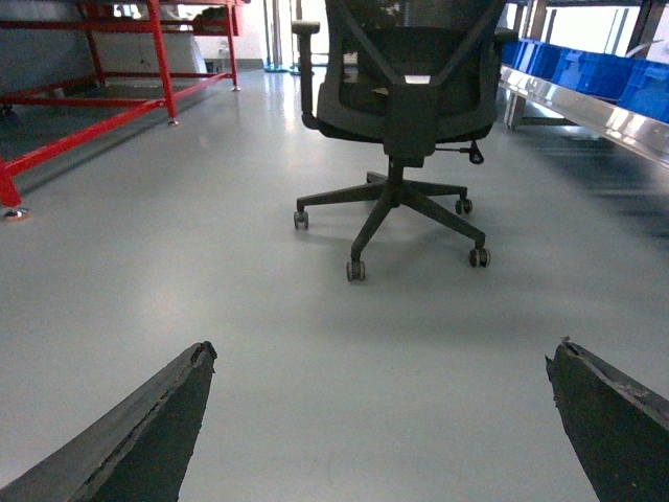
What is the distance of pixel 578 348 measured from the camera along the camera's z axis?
91 mm

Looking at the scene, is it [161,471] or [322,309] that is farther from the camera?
[322,309]

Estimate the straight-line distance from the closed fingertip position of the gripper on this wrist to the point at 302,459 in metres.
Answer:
0.697

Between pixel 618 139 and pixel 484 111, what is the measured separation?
618 millimetres

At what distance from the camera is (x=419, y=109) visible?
38.69 inches

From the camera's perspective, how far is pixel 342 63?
1.049 m

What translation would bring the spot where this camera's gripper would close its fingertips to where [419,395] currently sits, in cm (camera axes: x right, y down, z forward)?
(14.6, 24.6, 73.2)

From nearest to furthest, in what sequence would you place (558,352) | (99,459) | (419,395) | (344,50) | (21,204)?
(99,459), (558,352), (419,395), (344,50), (21,204)

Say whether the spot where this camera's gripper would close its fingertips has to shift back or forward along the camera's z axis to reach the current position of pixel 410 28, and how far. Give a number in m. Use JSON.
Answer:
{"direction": "forward", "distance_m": 0.876}

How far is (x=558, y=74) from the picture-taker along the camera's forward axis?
1.822m

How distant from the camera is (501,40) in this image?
3.722 feet

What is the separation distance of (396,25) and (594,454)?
1.071 meters

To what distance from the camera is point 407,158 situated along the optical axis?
106.0 centimetres

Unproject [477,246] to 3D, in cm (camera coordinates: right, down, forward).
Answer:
(40.1, -4.2, 124.3)

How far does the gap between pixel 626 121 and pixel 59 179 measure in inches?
87.39

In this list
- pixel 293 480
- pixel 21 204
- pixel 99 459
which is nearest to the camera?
pixel 99 459

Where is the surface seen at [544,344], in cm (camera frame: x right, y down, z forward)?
(46.5, 19.3, 96.1)

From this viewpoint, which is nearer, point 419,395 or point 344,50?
point 419,395

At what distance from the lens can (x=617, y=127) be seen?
1.384 m

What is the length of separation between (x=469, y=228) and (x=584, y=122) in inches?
29.65

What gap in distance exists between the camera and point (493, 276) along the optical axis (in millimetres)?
1200

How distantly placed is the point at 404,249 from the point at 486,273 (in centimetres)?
26.4

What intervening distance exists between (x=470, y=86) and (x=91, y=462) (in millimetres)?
1154

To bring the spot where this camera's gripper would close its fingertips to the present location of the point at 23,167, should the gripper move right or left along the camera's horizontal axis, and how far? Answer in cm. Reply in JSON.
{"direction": "left", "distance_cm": 123.1}

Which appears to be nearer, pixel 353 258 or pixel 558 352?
pixel 558 352

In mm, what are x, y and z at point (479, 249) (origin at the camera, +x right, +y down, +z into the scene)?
(405, -33, 1236)

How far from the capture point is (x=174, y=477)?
8.5 centimetres
